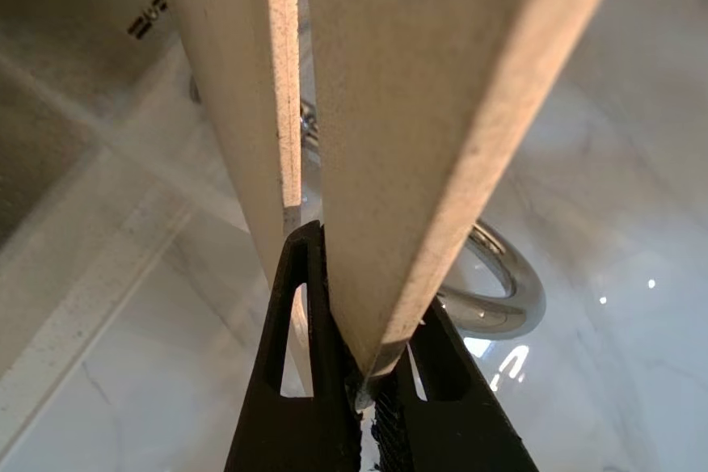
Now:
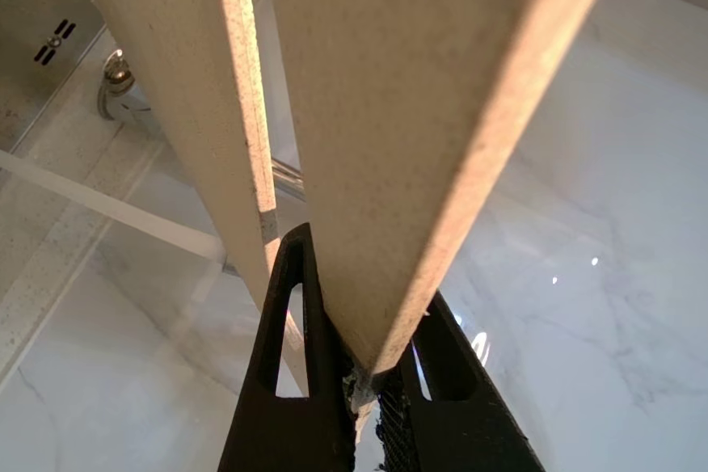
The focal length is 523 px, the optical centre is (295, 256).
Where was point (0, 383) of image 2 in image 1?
[63, 378]
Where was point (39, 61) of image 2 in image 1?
[133, 34]
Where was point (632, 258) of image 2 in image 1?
out of view
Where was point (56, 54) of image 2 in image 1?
[152, 28]
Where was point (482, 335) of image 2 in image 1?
[598, 378]
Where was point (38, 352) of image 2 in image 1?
[105, 349]
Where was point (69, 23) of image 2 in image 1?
out of view
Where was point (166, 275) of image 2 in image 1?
[246, 277]
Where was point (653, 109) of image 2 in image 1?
out of view
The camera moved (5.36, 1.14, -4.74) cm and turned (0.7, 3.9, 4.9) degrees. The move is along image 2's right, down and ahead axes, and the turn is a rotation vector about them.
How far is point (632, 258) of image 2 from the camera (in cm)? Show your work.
Match in image 1: out of view, so can't triangulate
Estimated depth ≈ 50.1 cm
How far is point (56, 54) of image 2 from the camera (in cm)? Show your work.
Match in image 1: (152, 28)
Lens distortion: small
Without the rotation = (152, 28) rotated by (-0.7, -3.9, -4.9) degrees = (95, 45)
Parallax in x = 95 - 56 = 39 px
Pixels from centre = 95 - 295 = -200 px
Depth = (focal length × move right - pixels from centre × move ahead) / parallax = (523 × 5.36 - (-200) × (-4.74)) / 39 = (2803.28 - 948) / 39 = 1855.28 / 39 = 47.6 cm
